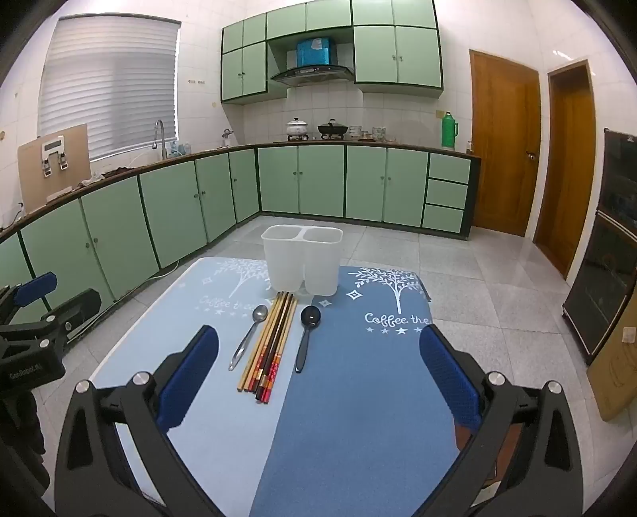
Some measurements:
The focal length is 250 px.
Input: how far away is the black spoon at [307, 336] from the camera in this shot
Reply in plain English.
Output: Maybe 0.39 m.
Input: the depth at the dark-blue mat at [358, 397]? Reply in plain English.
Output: About 0.28 m from the camera.
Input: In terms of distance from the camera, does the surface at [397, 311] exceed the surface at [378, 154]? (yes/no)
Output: no
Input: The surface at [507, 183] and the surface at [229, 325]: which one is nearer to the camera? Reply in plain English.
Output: The surface at [229, 325] is closest.
